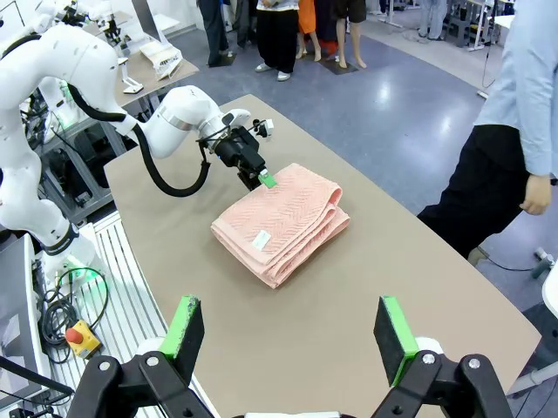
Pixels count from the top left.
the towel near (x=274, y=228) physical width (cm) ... 26.6
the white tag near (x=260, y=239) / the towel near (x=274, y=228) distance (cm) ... 3.8
